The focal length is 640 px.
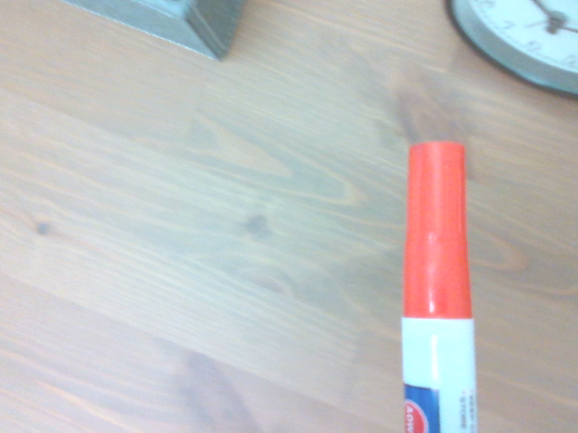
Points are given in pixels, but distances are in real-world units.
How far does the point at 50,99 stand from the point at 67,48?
0.093 ft

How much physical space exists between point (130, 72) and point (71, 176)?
2.48 inches

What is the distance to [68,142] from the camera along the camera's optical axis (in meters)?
0.337

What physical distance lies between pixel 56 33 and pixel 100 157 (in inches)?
2.71

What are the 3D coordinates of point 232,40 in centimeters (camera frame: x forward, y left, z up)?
(32.8, 2.9, 9.1)

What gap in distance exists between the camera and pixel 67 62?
0.335 m

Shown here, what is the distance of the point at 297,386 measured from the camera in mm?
332

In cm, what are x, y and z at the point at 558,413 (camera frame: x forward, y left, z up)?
(32.2, -13.4, -9.8)

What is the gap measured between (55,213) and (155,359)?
0.093 meters

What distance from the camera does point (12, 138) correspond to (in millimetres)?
339

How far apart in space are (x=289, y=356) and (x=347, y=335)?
0.105 feet

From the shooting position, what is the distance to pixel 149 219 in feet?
1.098

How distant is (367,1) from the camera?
1.058ft

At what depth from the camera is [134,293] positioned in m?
0.337

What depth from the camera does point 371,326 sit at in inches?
12.90

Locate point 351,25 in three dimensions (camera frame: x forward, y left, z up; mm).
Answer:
(323, -32, 97)

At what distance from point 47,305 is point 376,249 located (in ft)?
0.576

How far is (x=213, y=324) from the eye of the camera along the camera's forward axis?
334 mm
